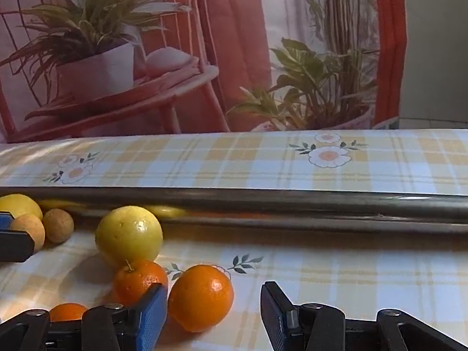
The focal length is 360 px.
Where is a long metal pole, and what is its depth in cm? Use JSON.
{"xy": [345, 211], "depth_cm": 22.2}
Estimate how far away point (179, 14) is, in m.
0.570
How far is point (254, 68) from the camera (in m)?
0.683
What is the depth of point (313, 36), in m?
0.666
